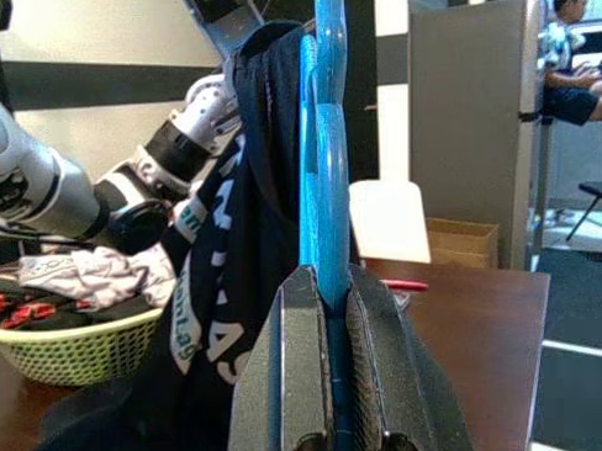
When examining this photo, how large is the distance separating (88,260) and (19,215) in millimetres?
315

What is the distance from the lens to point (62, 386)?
23.40 inches

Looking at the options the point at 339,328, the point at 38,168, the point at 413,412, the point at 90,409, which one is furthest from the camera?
the point at 90,409

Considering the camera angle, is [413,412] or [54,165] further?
[54,165]

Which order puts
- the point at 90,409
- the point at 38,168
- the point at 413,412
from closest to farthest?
the point at 413,412, the point at 38,168, the point at 90,409

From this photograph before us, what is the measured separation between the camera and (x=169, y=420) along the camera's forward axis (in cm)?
41.1

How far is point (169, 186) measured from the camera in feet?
1.470

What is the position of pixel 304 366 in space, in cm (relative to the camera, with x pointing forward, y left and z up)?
(7.4, 0.0, -2.1)

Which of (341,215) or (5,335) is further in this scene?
(5,335)

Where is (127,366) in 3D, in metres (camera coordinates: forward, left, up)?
(0.591, 0.207, -0.167)

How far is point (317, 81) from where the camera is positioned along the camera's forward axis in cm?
9.8

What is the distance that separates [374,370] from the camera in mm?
74

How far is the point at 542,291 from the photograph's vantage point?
2.487ft

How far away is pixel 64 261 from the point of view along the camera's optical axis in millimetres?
640

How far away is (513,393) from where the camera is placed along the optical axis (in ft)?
1.743

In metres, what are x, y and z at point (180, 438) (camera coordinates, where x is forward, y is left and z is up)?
(0.428, 0.103, -0.181)

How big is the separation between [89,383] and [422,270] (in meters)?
0.520

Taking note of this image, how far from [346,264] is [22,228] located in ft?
1.138

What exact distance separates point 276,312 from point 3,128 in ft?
0.993

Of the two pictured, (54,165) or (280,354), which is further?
(54,165)

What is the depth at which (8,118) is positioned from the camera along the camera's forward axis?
32.1 cm

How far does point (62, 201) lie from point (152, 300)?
0.795 ft
